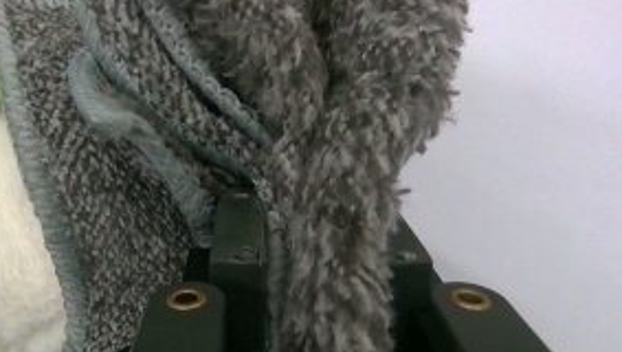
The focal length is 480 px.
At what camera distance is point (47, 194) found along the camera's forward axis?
0.09m

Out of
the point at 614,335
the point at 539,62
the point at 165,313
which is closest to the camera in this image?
the point at 165,313

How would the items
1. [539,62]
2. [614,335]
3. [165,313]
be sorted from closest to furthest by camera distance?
[165,313] → [614,335] → [539,62]

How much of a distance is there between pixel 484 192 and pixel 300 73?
14.6 cm

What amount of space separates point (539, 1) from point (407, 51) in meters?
0.21

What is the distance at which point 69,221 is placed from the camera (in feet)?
0.30

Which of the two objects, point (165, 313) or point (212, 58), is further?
point (212, 58)

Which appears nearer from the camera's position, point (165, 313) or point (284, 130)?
point (165, 313)

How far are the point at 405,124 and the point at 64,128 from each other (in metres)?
0.07

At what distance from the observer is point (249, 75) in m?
0.09

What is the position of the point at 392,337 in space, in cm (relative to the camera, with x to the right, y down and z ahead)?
(1.2, 2.4, 7.3)

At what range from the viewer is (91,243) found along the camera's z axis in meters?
0.09

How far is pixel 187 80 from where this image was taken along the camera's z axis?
9.2cm

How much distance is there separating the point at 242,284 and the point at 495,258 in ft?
0.49

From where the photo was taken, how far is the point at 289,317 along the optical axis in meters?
0.07

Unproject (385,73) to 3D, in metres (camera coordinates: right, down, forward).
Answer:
(0.012, -0.017, 0.084)

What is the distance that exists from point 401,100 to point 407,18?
0.050 ft

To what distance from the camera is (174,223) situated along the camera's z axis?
0.10m

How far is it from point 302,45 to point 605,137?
18.3 cm

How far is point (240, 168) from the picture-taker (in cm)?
9.4

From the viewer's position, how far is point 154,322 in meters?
0.06

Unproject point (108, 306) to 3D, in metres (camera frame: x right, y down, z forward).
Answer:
(-0.043, 0.028, 0.096)
